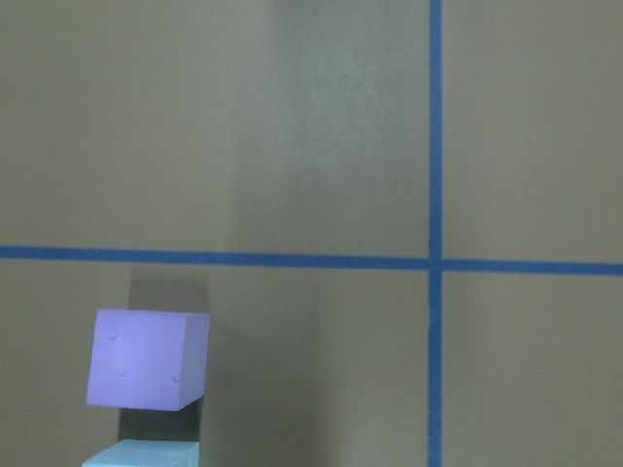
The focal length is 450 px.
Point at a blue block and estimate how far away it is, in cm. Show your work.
Pixel: (130, 452)
Opposite edges: (100, 452), (198, 452)
Size in the image = 198 - 100 = 98 px
Real size: about 6.6 cm
Distance = focal length * real size / size in the image = 450 * 6.6 / 98 = 30.3 cm
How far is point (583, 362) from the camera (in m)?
0.338
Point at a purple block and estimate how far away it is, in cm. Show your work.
Pixel: (150, 354)
Opposite edges: (92, 356), (206, 363)
Size in the image = sqrt((206 - 92)^2 + (363 - 356)^2) = 114 px
Real size: about 8.0 cm
Distance = focal length * real size / size in the image = 450 * 8.0 / 114 = 31.6 cm
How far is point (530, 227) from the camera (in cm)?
35.6
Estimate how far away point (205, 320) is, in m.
0.344
